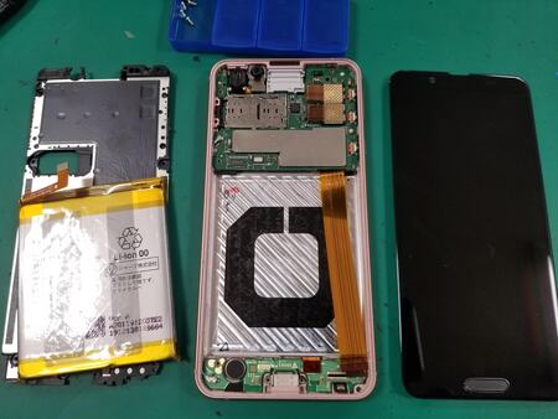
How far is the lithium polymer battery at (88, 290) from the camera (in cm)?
18.5
